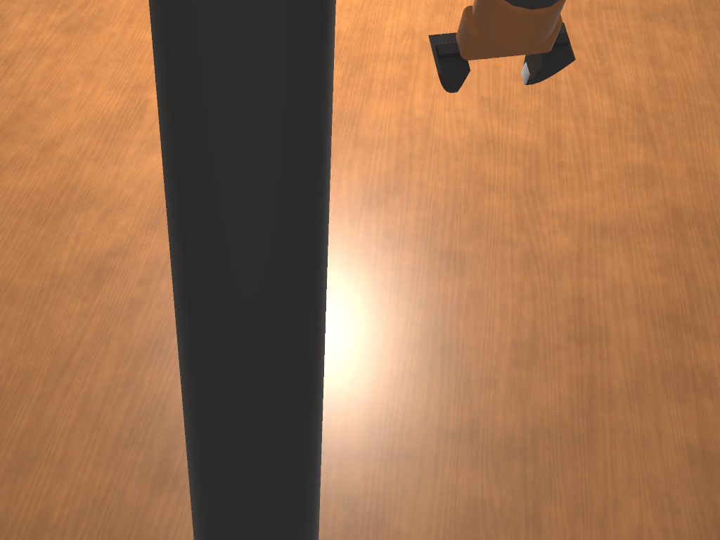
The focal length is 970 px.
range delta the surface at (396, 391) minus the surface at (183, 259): 64.4 cm
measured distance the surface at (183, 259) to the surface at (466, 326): 73.8 cm
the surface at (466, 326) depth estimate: 106.9 cm
